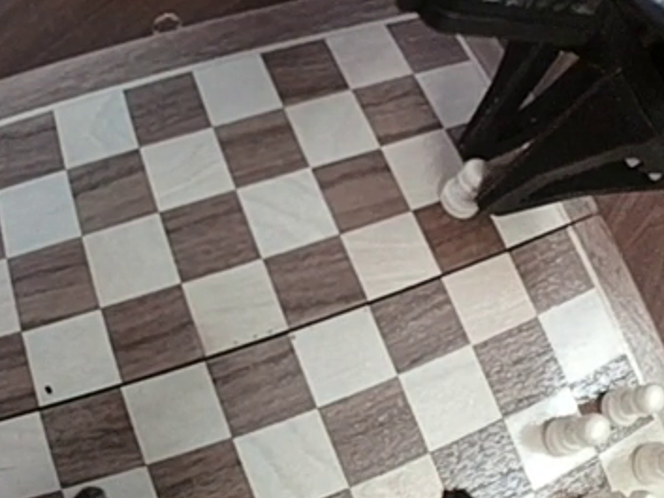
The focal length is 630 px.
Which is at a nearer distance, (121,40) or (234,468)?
(234,468)

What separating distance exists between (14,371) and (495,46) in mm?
250

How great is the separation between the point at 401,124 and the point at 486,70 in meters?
0.055

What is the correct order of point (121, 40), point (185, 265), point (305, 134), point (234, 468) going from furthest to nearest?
point (121, 40), point (305, 134), point (185, 265), point (234, 468)

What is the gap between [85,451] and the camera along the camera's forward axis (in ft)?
0.641

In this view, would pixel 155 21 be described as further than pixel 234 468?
Yes

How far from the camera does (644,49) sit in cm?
15.4

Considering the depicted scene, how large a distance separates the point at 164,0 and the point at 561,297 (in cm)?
23.6

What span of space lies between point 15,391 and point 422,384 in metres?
0.143

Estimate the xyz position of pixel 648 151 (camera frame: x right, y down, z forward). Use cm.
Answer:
(9.1, -2.6, 16.5)

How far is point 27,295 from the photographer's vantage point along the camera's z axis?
21.1 centimetres

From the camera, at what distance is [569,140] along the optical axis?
0.598 ft

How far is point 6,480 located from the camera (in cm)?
18.7

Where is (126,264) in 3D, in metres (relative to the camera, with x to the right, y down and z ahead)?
(-0.074, 0.006, 0.221)

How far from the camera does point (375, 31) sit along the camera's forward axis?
0.276 metres

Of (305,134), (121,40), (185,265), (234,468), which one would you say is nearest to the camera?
(234,468)

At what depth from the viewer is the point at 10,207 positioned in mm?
222

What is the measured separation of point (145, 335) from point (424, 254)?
0.349 feet

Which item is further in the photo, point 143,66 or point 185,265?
point 143,66

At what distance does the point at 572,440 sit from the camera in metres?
0.206

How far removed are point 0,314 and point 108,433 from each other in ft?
0.194

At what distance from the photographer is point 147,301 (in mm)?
218

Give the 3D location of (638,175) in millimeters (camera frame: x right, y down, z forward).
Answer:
(106, -23, 201)
